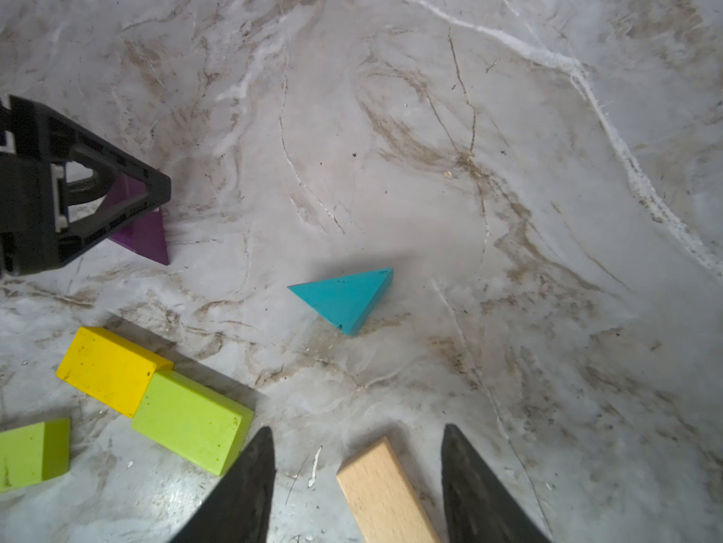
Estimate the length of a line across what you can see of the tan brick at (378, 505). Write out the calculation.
Real span ~ 3.1 cm
Edge pixels: (355, 518), (413, 488)
Span in pixels = sqrt((413 - 355)**2 + (518 - 488)**2) = 65 px
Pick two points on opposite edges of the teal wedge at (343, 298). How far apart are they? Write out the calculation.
Real span ~ 2.9 cm
Edge pixels: (340, 277), (351, 335)
Span in pixels = sqrt((351 - 340)**2 + (335 - 277)**2) = 59 px
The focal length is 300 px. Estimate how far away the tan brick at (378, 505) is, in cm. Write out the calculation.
Depth = focal length * real span / span in pixels = 300 * 3.1 / 65 = 14.3 cm
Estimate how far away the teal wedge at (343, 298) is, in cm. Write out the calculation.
Depth = focal length * real span / span in pixels = 300 * 2.9 / 59 = 14.7 cm
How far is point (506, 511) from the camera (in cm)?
6.3
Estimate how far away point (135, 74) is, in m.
0.253
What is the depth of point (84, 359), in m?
0.180
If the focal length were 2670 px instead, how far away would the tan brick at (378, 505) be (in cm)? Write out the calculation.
Depth = focal length * real span / span in pixels = 2670 * 3.1 / 65 = 127.3 cm
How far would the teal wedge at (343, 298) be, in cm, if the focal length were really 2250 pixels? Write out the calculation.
Depth = focal length * real span / span in pixels = 2250 * 2.9 / 59 = 110.6 cm
